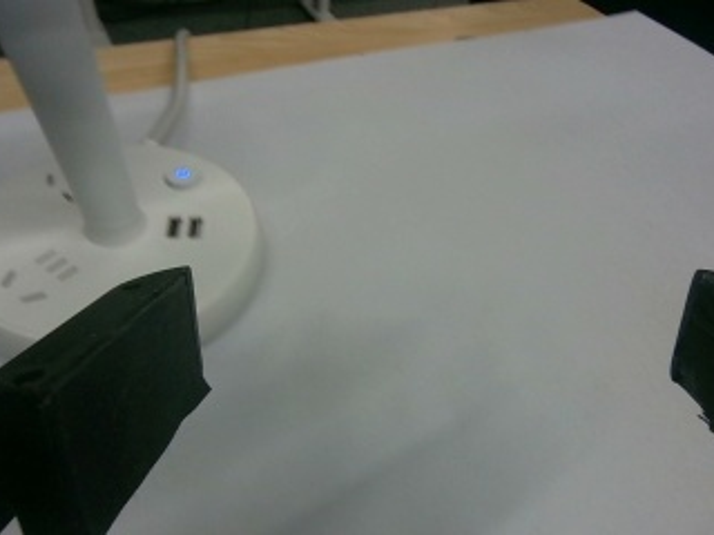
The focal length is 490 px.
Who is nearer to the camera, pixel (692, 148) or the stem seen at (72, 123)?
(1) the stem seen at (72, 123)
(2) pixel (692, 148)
1
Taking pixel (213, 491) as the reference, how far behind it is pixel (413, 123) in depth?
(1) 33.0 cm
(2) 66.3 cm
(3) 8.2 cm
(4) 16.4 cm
4
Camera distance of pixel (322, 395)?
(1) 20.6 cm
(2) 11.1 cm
1
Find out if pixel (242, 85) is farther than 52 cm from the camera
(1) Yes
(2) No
2
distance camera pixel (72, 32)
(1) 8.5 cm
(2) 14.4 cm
2
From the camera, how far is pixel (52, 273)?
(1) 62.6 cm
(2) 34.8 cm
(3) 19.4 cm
3
